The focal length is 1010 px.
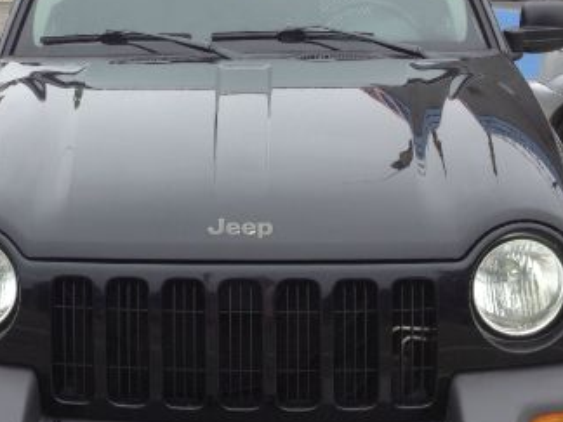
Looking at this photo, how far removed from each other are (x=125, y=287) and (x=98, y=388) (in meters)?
0.23

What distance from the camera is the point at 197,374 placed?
220 centimetres

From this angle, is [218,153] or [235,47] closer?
[218,153]

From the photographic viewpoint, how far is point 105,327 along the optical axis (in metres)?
2.16

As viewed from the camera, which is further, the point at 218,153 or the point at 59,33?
the point at 59,33

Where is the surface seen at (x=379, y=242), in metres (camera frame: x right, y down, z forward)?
(0.21, 0.06, 2.18)

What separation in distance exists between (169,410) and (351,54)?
133 centimetres

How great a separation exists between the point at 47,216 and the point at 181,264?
0.32m

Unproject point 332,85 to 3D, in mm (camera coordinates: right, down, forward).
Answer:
(138, -340, 2759)

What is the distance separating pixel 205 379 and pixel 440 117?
0.91 meters

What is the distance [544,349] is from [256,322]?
2.01ft

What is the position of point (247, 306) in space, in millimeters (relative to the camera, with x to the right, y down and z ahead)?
(-73, 201, 2158)

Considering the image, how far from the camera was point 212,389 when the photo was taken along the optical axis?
2.19 m

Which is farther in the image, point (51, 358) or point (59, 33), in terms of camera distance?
point (59, 33)

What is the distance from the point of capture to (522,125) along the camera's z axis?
2648 mm

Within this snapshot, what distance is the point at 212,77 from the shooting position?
2.80 m

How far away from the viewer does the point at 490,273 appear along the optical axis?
2209 mm

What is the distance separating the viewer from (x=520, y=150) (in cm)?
249

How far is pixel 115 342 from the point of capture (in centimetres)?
217

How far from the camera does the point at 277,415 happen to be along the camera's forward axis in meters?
2.22

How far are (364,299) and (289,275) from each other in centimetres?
17
